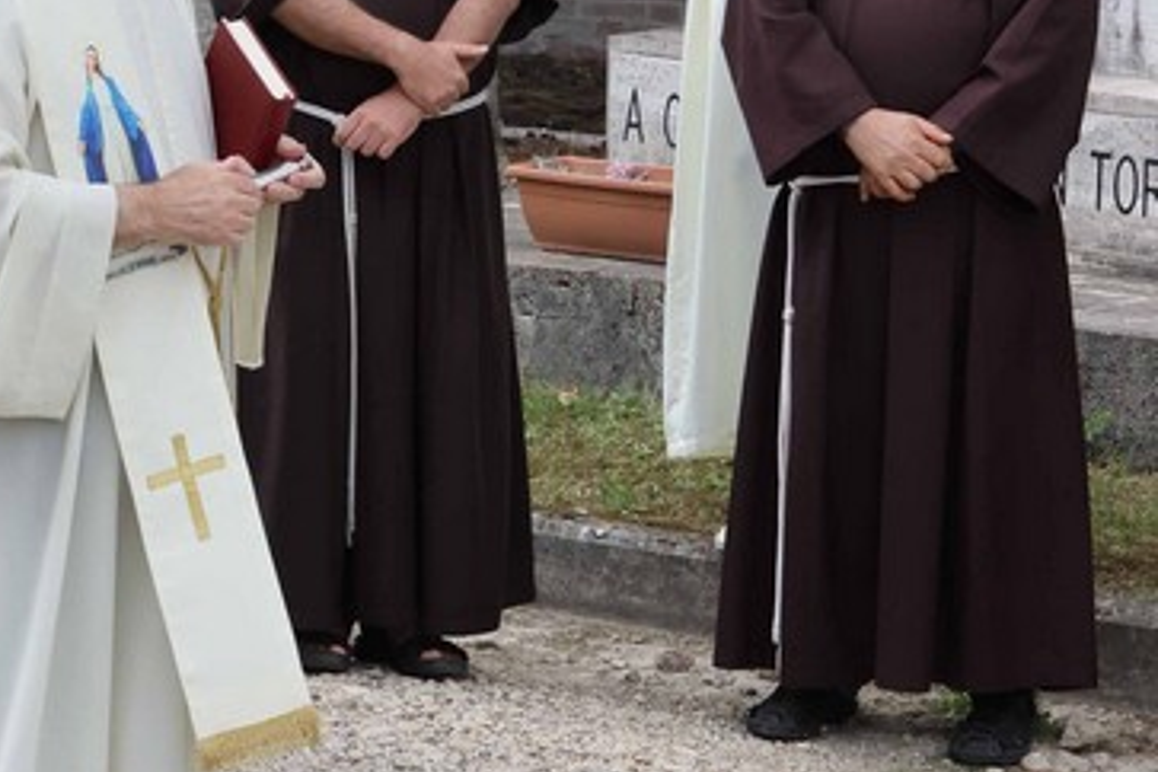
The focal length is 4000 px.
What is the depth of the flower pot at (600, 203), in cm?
999.2
